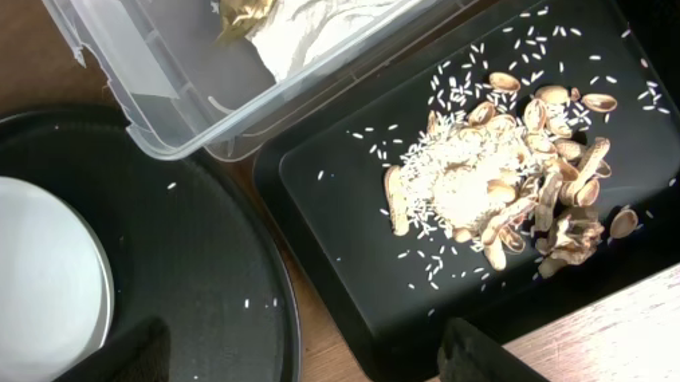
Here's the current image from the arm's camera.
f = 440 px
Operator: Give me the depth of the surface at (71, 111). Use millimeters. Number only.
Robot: 321
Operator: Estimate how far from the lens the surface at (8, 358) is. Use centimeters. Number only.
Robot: 35.1
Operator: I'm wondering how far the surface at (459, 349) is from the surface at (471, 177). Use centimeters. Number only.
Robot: 23.2
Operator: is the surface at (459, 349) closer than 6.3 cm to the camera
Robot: no
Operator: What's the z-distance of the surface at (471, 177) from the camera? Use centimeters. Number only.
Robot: 30.5
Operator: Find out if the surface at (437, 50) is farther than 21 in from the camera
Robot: no
